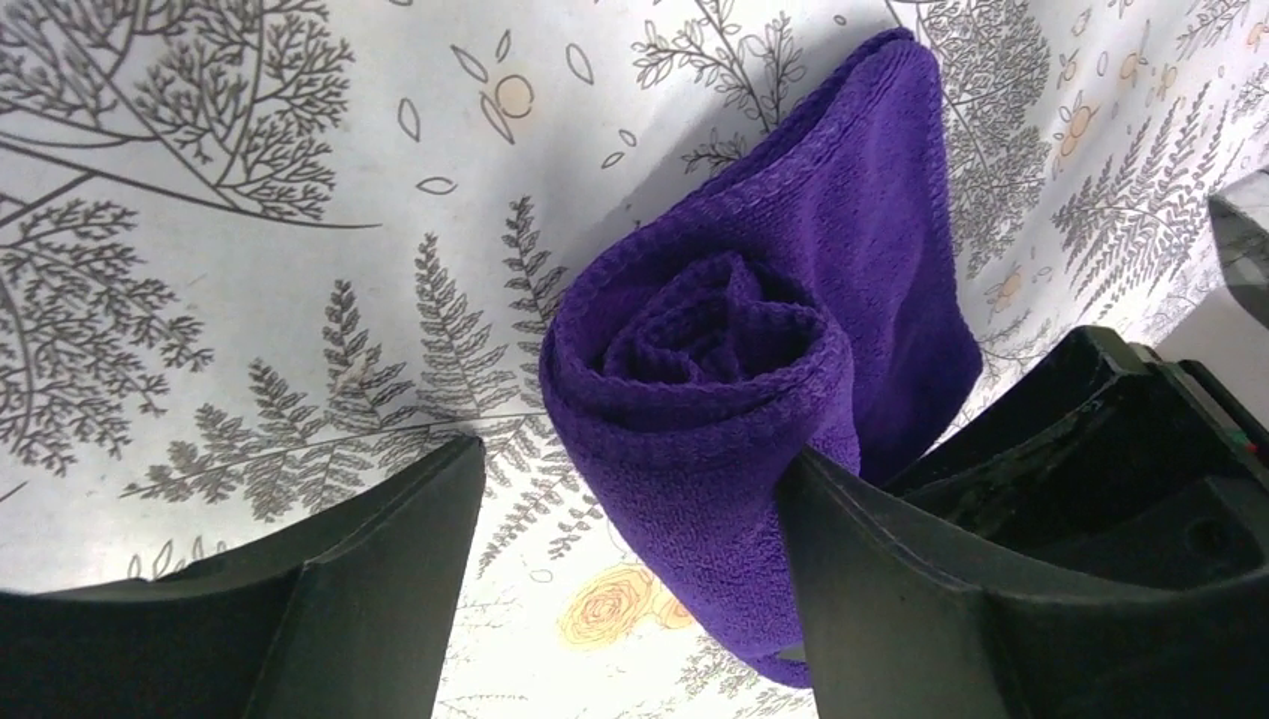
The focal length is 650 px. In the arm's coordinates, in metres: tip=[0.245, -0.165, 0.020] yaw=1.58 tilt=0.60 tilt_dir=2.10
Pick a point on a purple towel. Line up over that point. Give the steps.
Purple towel: at (759, 333)
Spot straight below the gripper: (626, 450)
Error right in the image ~ 0.025 m
Error up in the image ~ 0.030 m
Image right, in the arm's axes = (cos(yaw), sin(yaw)) = (cos(1.58), sin(1.58)) = (-0.009, 1.000)
Image up, in the arm's axes = (-sin(yaw), cos(yaw)) = (-1.000, -0.009)
Move = error right * image right + error up * image up = 0.025 * (-0.009, 1.000) + 0.030 * (-1.000, -0.009) = (-0.030, 0.025) m
New position = tip + move = (0.245, -0.165) + (-0.030, 0.025) = (0.215, -0.140) m
Distance to move = sqrt((-0.030)**2 + 0.025**2) = 0.039 m
Lined up already (within 0.02 m)? 0.039 >= 0.02, so no
